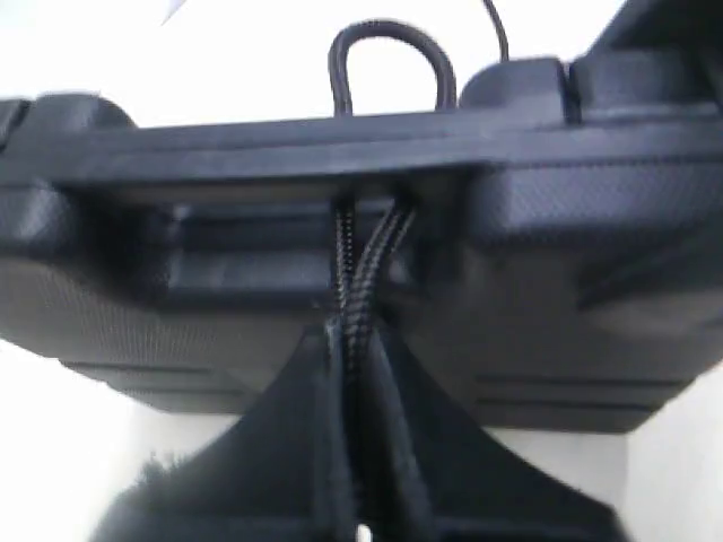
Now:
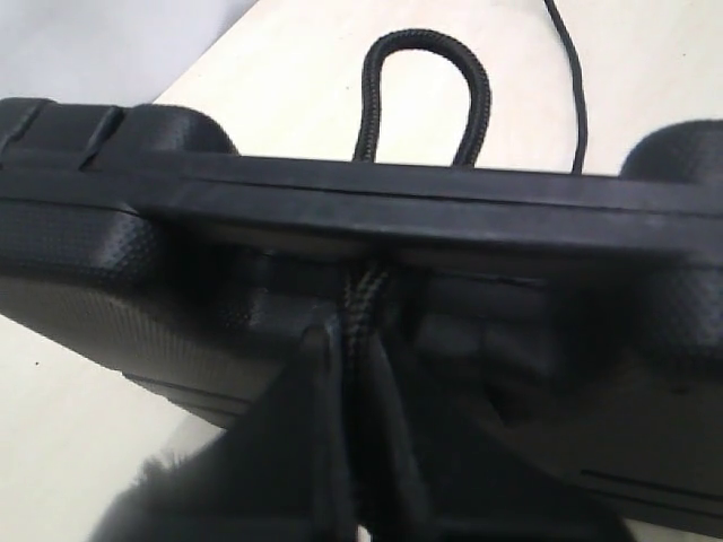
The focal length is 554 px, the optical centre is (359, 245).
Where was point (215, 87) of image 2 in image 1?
[161, 77]
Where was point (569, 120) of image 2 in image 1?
hidden
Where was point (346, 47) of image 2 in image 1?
[288, 33]
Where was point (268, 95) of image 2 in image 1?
[214, 83]
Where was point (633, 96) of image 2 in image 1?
hidden
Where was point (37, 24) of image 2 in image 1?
out of view
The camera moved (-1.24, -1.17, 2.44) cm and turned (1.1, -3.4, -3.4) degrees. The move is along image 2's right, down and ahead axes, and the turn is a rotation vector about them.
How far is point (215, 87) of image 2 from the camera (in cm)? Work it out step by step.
Match in image 1: (161, 77)
Lens distortion: small
With the camera's turn undone = (161, 77) rotated by (-1.1, 3.4, 3.4) degrees = (208, 81)
Disparity in x = 208 - 215 = -7 px, too small to triangulate
Depth by eye: about 52.6 cm
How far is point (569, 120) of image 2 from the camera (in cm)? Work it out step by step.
Match in image 1: hidden, so can't triangulate
Depth by eye: about 42.0 cm
